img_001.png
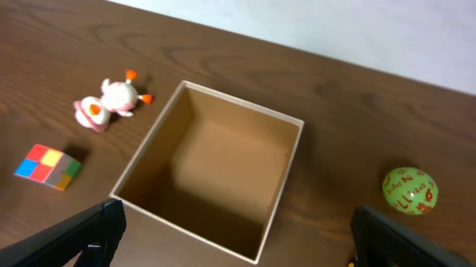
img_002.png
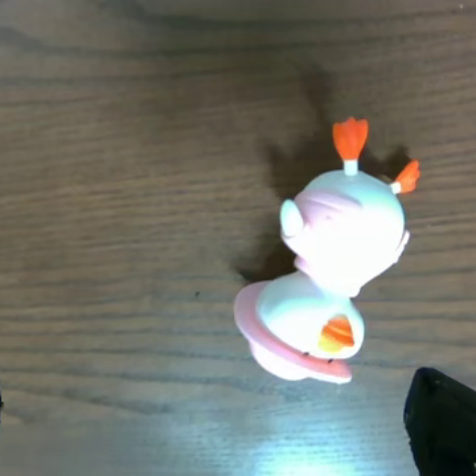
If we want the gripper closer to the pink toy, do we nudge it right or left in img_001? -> Left.
